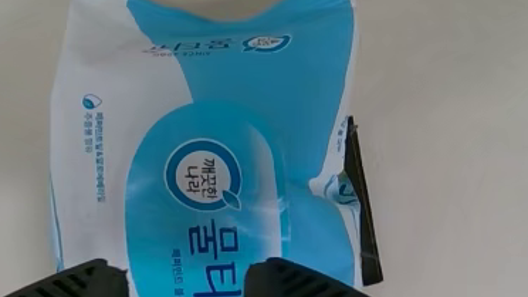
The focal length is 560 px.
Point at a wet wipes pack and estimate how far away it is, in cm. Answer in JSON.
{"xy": [240, 108], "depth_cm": 13.3}
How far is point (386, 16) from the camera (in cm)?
17.8
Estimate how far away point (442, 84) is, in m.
0.18
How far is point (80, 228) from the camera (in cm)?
13.7
